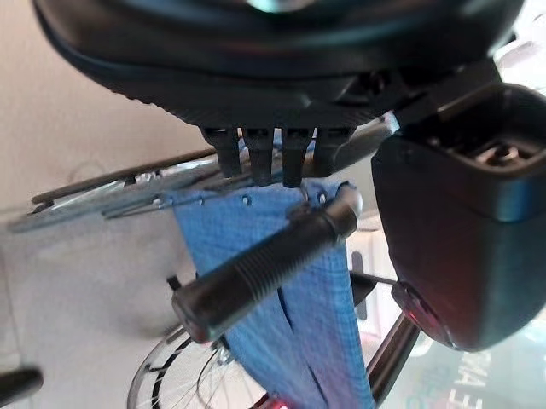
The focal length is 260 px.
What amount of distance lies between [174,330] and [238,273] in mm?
905

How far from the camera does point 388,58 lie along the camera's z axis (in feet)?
0.17

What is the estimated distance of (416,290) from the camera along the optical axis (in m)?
0.08

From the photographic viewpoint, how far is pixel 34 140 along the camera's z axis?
1.961 ft

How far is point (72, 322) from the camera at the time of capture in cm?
64.3

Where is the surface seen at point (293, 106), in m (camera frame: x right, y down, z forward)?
(0.002, -0.026, 0.065)

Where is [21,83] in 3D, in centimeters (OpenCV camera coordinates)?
(-60.1, -28.8, 58.0)

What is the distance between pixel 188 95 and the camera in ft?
0.20

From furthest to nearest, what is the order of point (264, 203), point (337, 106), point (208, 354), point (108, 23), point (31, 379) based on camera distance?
1. point (208, 354)
2. point (31, 379)
3. point (264, 203)
4. point (337, 106)
5. point (108, 23)

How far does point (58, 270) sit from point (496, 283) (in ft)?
2.75

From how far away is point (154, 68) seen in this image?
5.1cm

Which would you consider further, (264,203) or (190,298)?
(264,203)

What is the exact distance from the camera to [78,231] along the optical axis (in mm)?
659

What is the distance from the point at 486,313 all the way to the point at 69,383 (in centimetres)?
91.1

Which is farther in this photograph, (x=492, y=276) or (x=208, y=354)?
(x=208, y=354)

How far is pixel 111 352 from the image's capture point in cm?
70.0

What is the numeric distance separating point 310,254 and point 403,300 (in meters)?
0.04

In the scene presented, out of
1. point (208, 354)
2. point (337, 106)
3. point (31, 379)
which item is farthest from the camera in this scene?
point (208, 354)

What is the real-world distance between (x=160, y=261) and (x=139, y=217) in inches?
5.94

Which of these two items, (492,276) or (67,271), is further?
(67,271)

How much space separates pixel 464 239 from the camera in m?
0.06

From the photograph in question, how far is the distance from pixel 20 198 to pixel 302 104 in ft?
2.61

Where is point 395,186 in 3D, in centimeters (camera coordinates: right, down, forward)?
(3.2, -0.7, 7.5)
